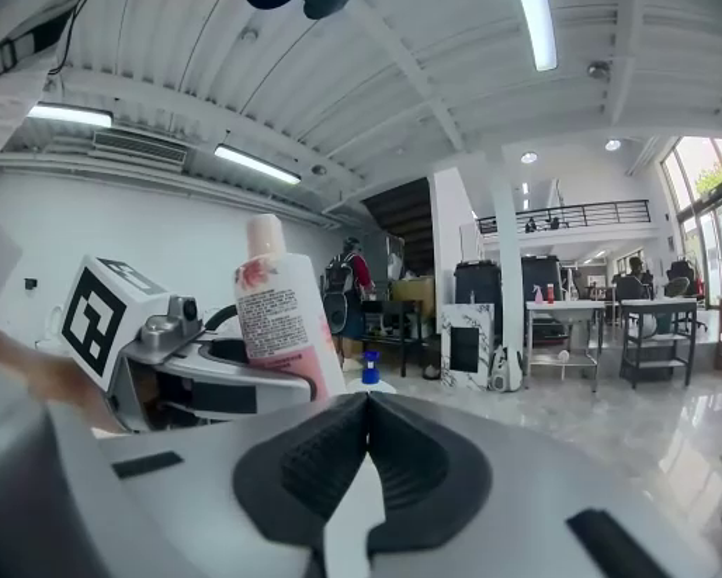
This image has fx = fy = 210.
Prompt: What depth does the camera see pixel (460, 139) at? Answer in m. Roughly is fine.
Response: Pixel (460, 139) sits about 2.2 m away.

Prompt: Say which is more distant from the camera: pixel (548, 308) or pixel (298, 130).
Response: Pixel (298, 130), by depth.

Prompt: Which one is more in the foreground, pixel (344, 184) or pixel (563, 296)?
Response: That's pixel (563, 296).

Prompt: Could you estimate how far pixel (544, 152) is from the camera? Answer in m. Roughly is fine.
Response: Close to 4.2 m.

